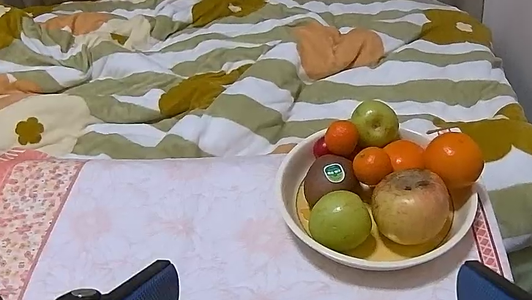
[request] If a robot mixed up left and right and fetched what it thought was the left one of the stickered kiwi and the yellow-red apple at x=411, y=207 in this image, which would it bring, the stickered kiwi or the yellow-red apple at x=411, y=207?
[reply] The yellow-red apple
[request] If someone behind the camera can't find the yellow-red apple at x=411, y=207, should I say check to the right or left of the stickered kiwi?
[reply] Right
